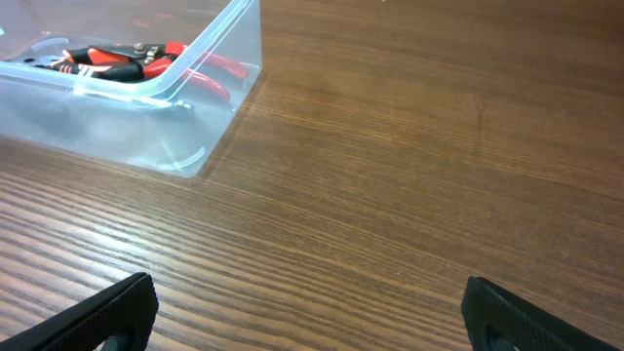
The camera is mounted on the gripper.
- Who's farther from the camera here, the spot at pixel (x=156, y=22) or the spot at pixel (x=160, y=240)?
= spot at pixel (x=156, y=22)
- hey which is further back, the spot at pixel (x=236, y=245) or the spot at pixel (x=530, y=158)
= spot at pixel (x=530, y=158)
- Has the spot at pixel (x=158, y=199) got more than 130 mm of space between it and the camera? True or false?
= True.
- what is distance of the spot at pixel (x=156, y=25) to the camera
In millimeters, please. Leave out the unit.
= 405
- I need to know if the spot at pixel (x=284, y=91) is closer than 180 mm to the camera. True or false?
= False.
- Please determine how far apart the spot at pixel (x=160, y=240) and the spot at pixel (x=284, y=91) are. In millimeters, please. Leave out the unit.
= 185
